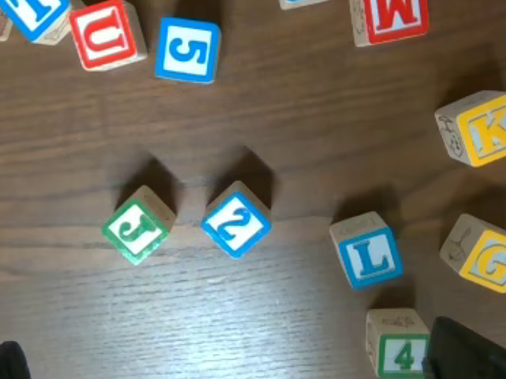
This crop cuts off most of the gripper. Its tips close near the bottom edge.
Would you say the block located at <484, 254> is left or right of the gripper? -> It's right for the block located at <484, 254>.
I need the approach-axis distance from the fingertips to the block located at <484, 254>. -> 6.0 inches.
